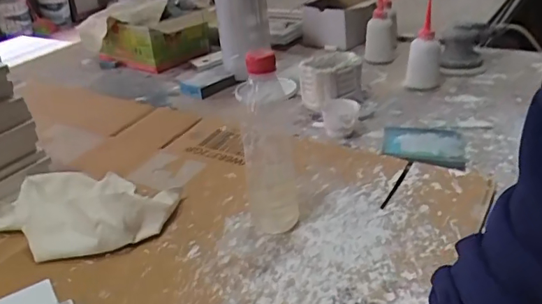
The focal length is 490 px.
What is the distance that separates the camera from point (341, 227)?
613 mm

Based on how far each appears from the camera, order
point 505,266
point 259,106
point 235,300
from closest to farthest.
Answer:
point 505,266 → point 235,300 → point 259,106

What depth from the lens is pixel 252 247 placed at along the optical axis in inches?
23.41

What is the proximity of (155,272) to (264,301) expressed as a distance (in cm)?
13.6

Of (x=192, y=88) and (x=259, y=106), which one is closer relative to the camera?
(x=259, y=106)

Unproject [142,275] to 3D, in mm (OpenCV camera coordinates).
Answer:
(-147, 142, 565)

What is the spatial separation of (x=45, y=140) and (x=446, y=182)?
0.631 meters

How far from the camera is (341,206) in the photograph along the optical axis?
2.126ft

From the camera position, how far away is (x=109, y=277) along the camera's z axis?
0.560m

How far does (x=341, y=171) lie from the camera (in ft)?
2.371

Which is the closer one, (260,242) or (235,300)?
(235,300)

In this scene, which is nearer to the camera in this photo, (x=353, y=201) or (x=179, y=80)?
(x=353, y=201)

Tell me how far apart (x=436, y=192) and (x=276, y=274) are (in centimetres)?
24.7

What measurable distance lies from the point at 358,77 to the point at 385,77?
15.3cm

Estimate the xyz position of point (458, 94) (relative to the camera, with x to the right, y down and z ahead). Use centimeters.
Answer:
(35.4, -10.9, 93.2)

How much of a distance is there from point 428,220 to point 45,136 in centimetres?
61.0

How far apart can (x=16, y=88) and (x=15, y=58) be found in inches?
44.70

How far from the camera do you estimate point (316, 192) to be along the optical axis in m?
0.678

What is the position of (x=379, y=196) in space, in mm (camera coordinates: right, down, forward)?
(145, 59, 662)

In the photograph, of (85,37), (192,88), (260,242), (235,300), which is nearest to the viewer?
(235,300)

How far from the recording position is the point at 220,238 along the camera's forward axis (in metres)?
0.613

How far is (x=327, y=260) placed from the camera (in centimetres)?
56.3

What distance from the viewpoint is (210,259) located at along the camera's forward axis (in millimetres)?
579
